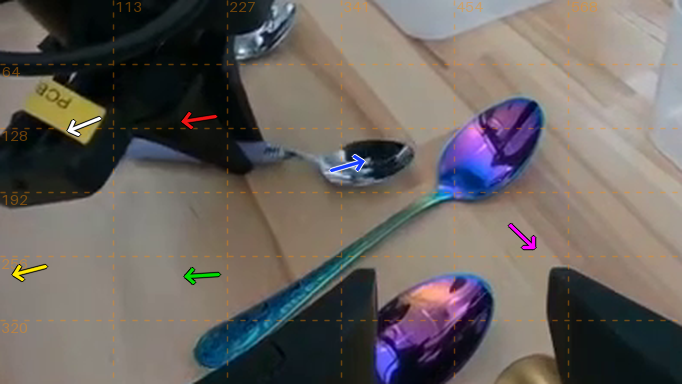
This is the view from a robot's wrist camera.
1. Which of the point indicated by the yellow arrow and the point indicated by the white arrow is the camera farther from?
Of the point indicated by the yellow arrow and the point indicated by the white arrow, the one with the larger depth is the point indicated by the yellow arrow.
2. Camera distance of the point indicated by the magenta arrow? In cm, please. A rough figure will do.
The z-distance from the camera to the point indicated by the magenta arrow is 26 cm.
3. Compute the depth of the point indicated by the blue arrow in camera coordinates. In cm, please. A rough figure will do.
The point indicated by the blue arrow appears at a camera distance of 30 cm.
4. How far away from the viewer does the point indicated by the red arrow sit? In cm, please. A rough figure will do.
The distance between the lens and the point indicated by the red arrow is 26 cm.
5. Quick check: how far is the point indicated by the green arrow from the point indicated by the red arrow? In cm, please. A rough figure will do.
From the point indicated by the green arrow to the point indicated by the red arrow it is 7 cm.
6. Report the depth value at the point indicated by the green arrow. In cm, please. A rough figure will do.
The point indicated by the green arrow appears at a camera distance of 28 cm.
